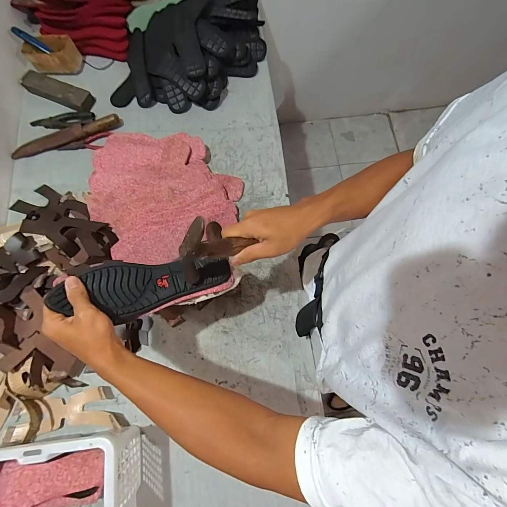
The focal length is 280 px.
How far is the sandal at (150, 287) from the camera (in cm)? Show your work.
Edge pixels: (55, 286), (232, 283)
True span ≈ 26.2 cm
Span in the image = √((232 − 55)² + (286 − 283)²) = 177 px
Distance = focal length × true span ÷ span in the image = 280 × 26.2 ÷ 177 = 41.4 cm
